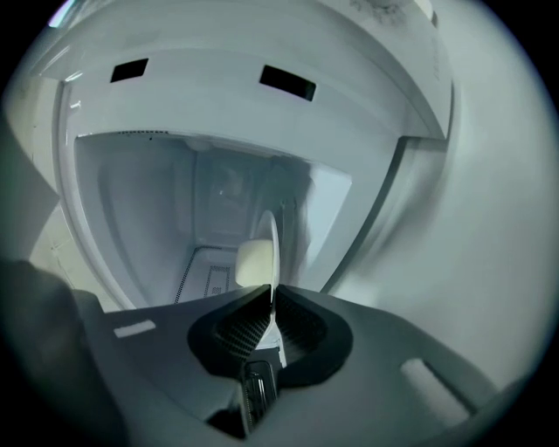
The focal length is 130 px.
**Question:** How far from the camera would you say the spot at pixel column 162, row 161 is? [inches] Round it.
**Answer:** Somewhere near 6 in.

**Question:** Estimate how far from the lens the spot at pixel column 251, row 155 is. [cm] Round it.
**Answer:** About 27 cm from the camera.

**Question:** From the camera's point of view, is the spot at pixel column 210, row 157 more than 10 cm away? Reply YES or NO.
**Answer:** YES

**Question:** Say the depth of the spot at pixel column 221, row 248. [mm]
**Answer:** Roughly 377 mm from the viewpoint.

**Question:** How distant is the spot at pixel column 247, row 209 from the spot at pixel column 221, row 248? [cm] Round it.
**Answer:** Estimated: 15 cm.

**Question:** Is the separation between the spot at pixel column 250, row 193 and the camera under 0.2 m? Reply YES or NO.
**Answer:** NO

